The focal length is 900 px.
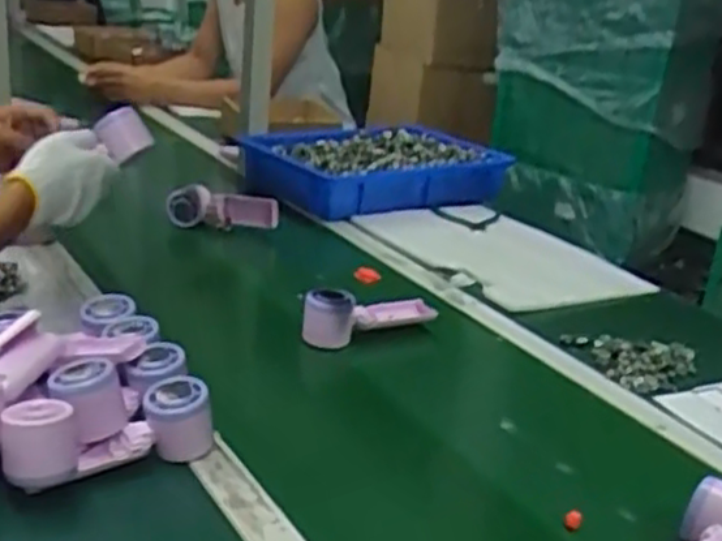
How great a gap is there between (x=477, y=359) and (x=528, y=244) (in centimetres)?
44.4

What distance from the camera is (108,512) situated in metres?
0.704

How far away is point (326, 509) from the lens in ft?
3.838

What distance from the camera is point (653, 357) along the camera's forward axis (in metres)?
1.060

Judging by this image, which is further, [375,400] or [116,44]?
[116,44]

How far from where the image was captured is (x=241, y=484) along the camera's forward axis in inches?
29.41

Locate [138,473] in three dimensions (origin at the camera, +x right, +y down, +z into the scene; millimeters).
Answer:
(-186, 171, 753)

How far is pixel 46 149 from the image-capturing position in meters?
0.991

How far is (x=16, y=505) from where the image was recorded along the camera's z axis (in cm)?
69.1

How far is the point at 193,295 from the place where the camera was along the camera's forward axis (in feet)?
4.750

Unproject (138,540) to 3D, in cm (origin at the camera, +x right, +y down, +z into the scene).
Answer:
(-16.8, 20.4, 67.7)

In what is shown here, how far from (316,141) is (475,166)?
0.311 metres

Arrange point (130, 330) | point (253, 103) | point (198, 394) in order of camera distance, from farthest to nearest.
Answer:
point (253, 103) → point (130, 330) → point (198, 394)

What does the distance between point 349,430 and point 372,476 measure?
0.062 metres

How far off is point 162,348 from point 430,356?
1.192 feet

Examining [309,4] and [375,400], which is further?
[309,4]

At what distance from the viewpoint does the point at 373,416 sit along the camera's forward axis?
1.069 metres

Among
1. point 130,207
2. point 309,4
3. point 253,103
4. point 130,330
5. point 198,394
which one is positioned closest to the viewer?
point 198,394

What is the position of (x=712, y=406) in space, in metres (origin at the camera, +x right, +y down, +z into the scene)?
(0.375, 0.145, 0.958)

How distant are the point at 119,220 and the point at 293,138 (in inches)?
16.50

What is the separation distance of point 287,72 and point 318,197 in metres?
0.836

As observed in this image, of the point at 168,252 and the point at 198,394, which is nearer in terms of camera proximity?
the point at 198,394

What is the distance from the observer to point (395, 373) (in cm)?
106.1
